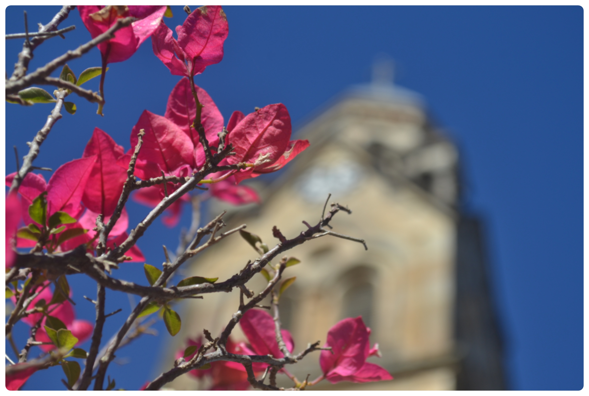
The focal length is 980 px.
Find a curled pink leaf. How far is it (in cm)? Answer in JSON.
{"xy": [104, 173], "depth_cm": 51.6}
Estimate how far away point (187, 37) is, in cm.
48.9
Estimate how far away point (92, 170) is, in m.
0.52
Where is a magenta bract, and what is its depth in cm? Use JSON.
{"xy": [123, 35], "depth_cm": 47.2}
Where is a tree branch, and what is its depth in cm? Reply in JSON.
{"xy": [63, 59], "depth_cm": 44.1}
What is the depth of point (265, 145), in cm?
50.4
